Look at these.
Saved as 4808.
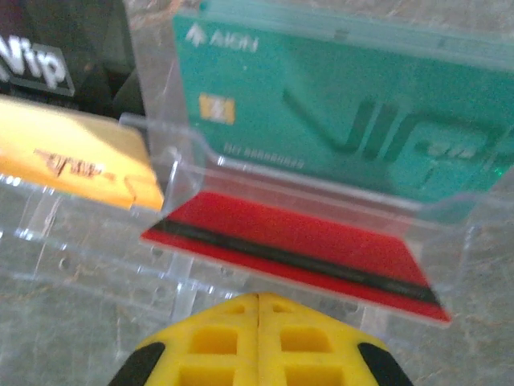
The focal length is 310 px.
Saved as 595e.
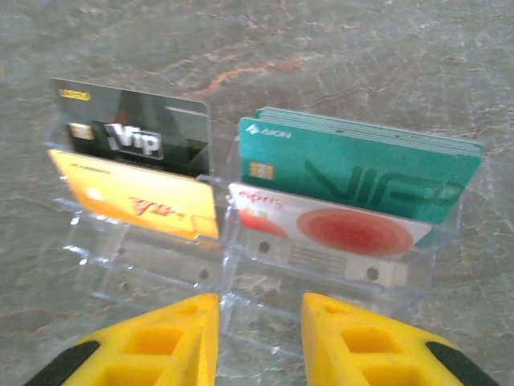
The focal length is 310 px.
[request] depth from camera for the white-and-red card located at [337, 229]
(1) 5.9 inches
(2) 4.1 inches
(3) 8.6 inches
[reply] (1) 5.9 inches
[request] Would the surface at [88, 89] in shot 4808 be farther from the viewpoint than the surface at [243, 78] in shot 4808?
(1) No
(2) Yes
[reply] (2) Yes
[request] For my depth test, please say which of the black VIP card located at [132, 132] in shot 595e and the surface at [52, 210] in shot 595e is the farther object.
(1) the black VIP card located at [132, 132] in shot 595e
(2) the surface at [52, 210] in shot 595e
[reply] (2) the surface at [52, 210] in shot 595e
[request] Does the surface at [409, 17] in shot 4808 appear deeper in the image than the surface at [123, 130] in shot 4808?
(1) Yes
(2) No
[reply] (1) Yes
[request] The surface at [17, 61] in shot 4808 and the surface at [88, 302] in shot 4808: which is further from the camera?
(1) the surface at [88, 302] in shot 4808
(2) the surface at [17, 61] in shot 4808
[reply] (1) the surface at [88, 302] in shot 4808
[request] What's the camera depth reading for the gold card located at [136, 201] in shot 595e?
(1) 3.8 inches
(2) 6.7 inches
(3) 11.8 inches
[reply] (2) 6.7 inches
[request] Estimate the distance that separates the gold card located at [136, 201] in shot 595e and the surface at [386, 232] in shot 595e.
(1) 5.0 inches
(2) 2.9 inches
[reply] (1) 5.0 inches
